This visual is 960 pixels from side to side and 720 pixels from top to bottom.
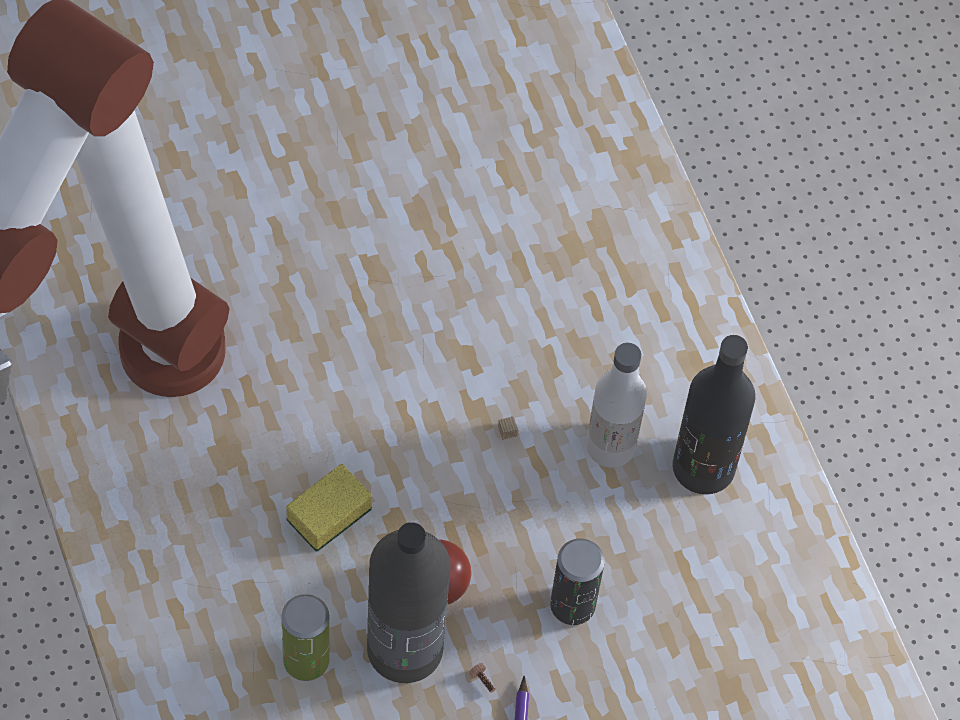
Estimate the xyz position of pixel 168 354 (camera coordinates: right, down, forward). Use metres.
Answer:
(-0.363, -0.006, 3.480)

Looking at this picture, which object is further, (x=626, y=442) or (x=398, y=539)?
(x=626, y=442)

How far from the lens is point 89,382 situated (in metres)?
3.577

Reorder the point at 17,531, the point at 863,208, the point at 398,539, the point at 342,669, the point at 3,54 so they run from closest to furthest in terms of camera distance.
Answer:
the point at 398,539
the point at 342,669
the point at 3,54
the point at 17,531
the point at 863,208

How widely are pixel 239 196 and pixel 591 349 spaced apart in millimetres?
481

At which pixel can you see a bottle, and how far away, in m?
[617,410], 3.429 m

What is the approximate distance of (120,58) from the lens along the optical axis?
113.22 inches

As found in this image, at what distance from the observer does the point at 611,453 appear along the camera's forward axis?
352.2cm

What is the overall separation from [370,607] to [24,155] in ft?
2.245

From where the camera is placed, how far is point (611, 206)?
372.5 cm

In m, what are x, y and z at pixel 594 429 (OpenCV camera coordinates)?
(0.134, 0.081, 3.498)

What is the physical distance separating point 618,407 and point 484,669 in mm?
337

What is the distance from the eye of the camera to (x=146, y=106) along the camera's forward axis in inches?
148.16

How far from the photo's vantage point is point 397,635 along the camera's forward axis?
3.293 meters

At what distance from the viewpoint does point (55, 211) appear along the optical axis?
12.092ft

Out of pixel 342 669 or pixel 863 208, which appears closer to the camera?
pixel 342 669

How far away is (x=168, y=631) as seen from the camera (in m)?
3.431

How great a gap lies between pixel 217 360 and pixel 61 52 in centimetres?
75.0
